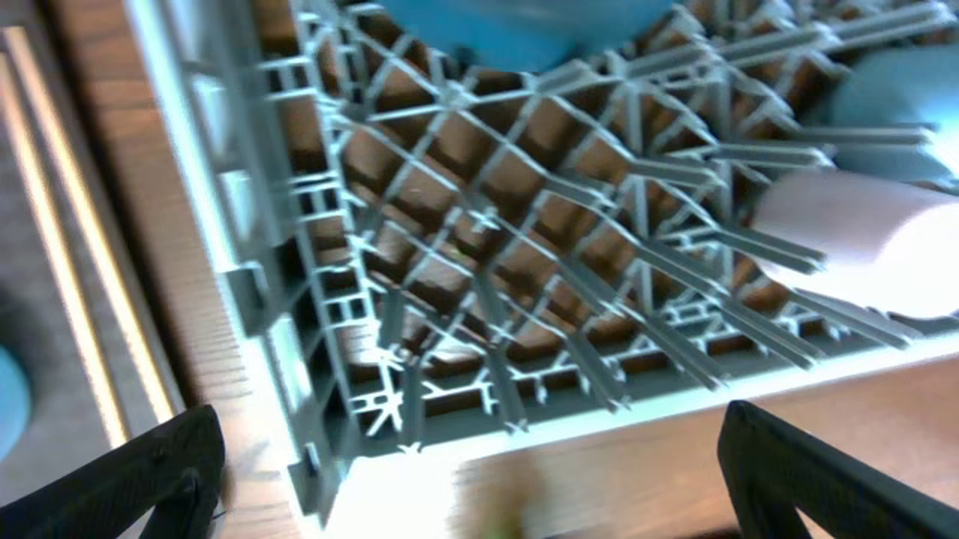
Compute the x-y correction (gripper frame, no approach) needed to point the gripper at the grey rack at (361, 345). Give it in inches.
left 2.9in, down 4.1in
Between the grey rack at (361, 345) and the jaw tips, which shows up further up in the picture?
the grey rack at (361, 345)
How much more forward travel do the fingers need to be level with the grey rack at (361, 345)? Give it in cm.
19.2cm
